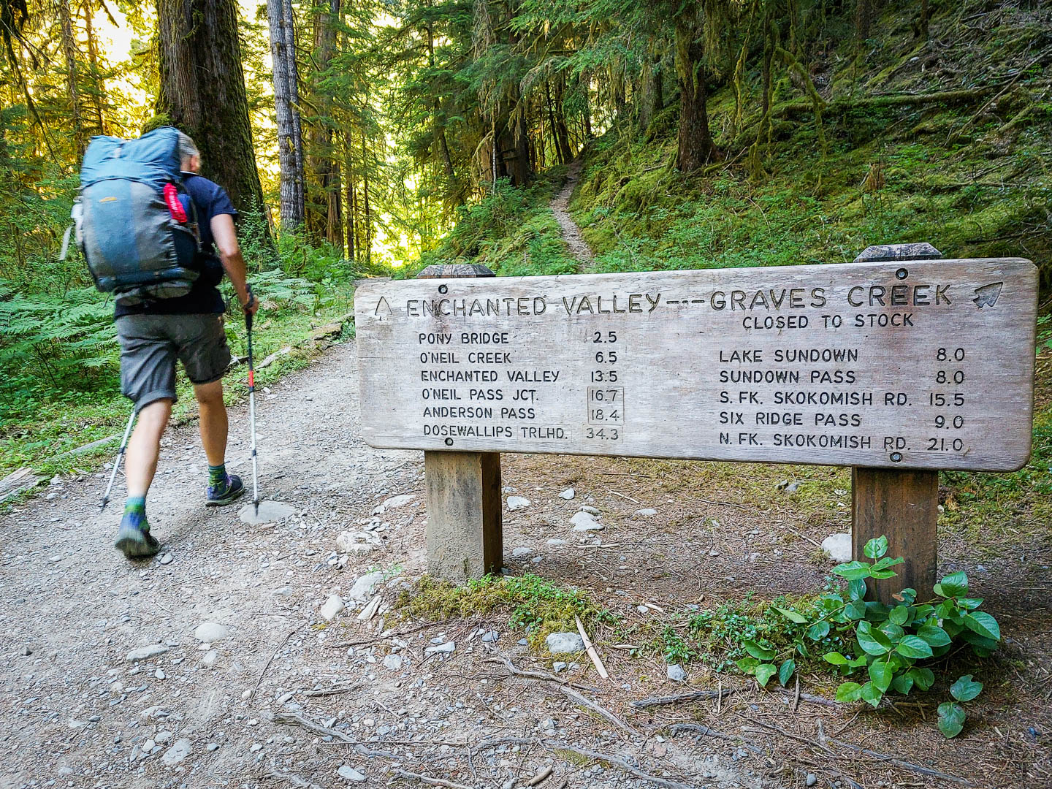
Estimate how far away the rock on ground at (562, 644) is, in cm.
257.0
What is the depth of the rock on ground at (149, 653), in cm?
269.3
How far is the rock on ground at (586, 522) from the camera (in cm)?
363.9
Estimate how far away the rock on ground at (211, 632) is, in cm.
281.2
